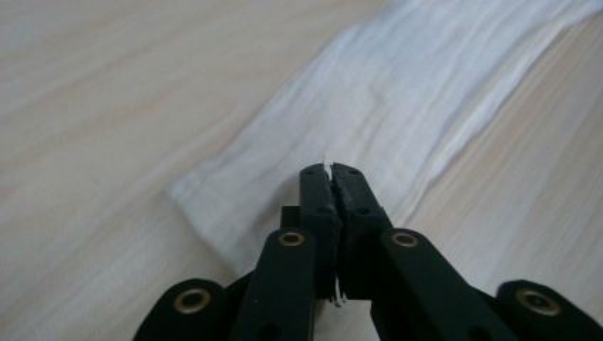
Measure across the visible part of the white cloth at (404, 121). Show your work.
Physical size ≈ 8.6 cm
Endpoints: (333, 42), (445, 167)
Apparent size = √((445 - 333)² + (167 - 42)²) = 168 px
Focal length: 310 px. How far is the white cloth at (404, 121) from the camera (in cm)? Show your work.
Distance = focal length · physical size / apparent size = 310 · 8.6 / 168 = 15.9 cm
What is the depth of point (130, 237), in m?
0.113
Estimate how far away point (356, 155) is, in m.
0.137
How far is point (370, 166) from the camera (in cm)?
13.5
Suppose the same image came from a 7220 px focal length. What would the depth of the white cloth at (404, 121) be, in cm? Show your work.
Distance = focal length · physical size / apparent size = 7220 · 8.6 / 168 = 369.6 cm
